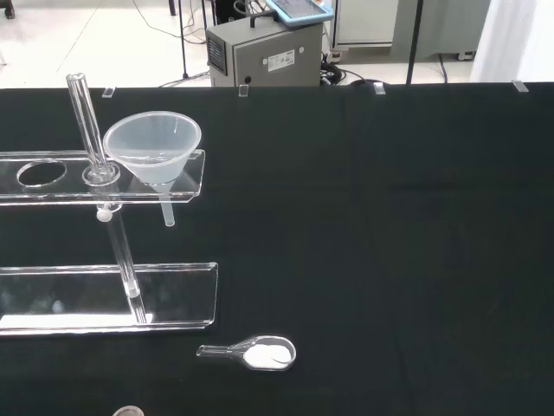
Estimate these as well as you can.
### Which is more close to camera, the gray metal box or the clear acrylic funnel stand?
the clear acrylic funnel stand

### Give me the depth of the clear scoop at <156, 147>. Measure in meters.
approx. 0.520 m

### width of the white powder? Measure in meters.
approx. 0.024 m

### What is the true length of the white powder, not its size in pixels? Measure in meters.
approx. 0.051 m

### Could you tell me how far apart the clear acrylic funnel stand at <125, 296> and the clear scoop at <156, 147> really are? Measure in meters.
approx. 0.214 m

